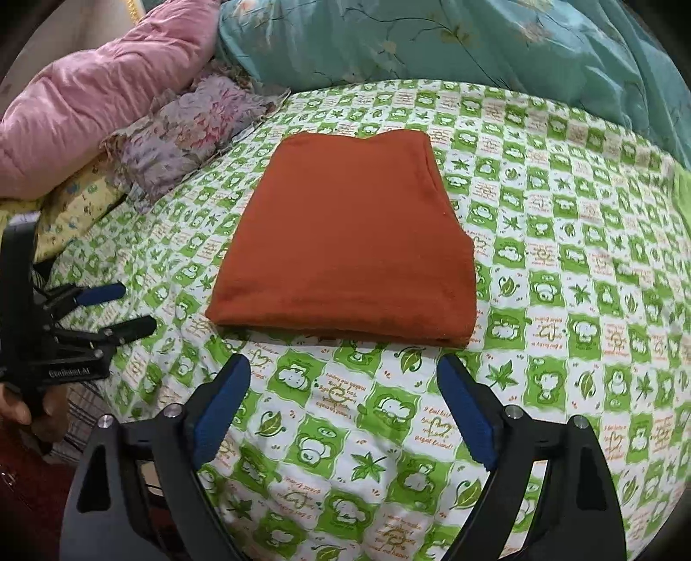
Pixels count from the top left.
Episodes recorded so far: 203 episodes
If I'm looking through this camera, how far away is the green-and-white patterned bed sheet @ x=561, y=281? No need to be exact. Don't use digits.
Eight inches.
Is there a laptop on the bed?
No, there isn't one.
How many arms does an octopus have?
An octopus has eight arms.
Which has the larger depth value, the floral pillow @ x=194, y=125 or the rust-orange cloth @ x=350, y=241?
The floral pillow.
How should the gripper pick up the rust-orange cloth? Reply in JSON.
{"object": "rust-orange cloth", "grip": "pinch the near edge", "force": "gentle", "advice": "lift slowly and avoid catching the sheet underneath"}
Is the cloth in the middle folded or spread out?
It is folded and lying flat.
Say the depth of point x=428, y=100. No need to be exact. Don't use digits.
Fourteen inches.
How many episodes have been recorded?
So far, 203 episodes have been recorded.
